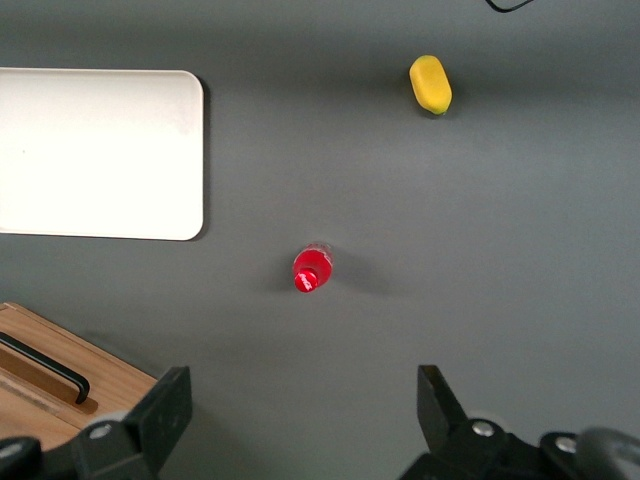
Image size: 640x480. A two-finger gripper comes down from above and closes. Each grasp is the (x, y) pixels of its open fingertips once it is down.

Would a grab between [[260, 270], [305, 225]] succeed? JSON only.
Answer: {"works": false, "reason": "misses"}

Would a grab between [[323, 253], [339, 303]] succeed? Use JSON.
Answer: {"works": false, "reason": "slips"}

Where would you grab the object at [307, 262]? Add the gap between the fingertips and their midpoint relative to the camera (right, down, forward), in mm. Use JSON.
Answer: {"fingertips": [[290, 299], [335, 255]], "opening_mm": 79, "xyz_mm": [-14, 47, 483]}

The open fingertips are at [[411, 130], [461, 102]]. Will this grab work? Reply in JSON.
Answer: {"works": false, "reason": "slips"}

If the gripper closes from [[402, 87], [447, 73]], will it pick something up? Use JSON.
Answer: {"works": true}

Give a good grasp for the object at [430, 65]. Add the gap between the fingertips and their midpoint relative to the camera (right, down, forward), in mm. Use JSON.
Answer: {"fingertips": [[403, 96], [449, 74]], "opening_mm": 75, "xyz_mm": [152, -232, 573]}

